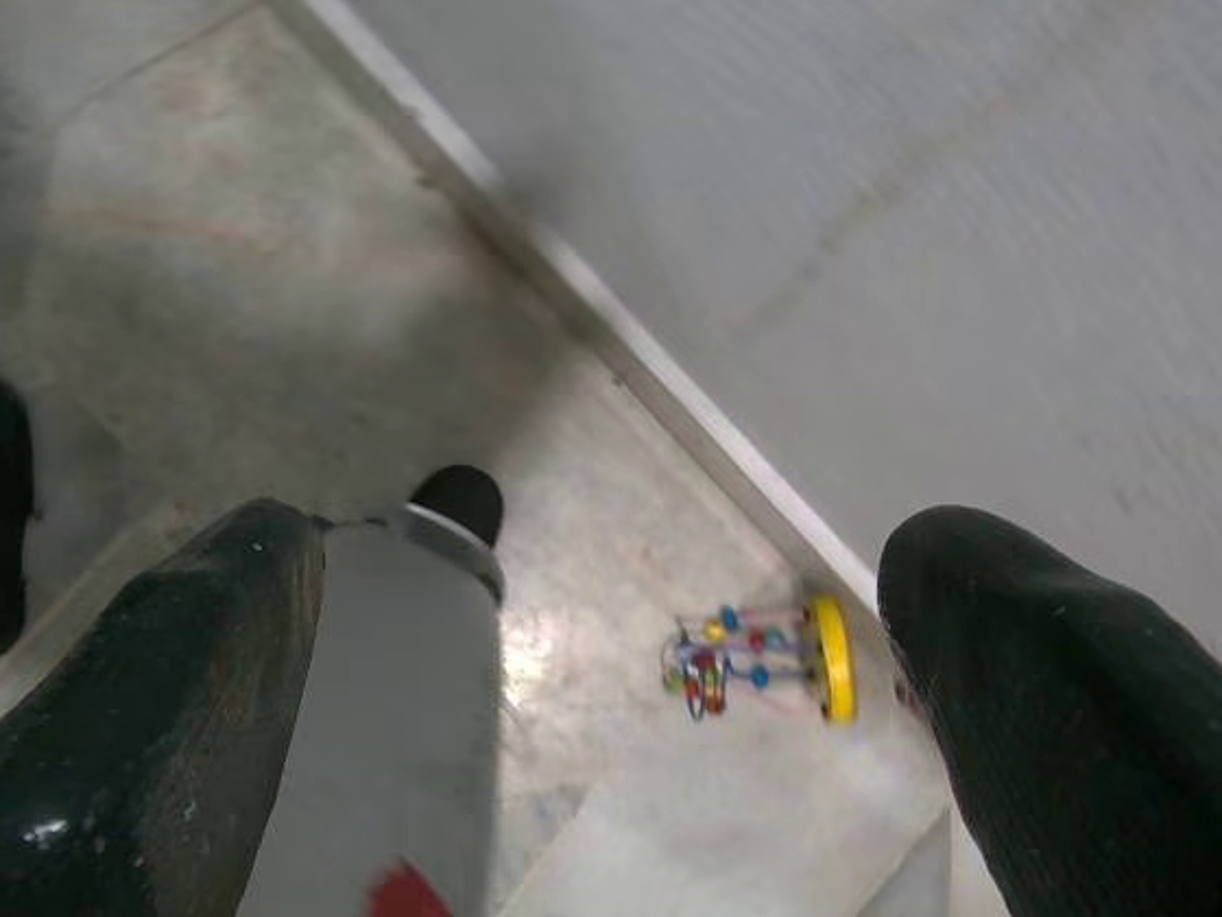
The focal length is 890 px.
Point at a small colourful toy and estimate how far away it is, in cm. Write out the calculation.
Pixel: (751, 653)
Edge pixels: (662, 657), (854, 657)
Apparent size = 854 - 662 = 192 px
Actual size ~ 13.7 cm
Depth = focal length * actual size / apparent size = 890 * 13.7 / 192 = 63.5 cm
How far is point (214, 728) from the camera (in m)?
0.07
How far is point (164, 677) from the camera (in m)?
0.06
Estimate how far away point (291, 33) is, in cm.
63.5
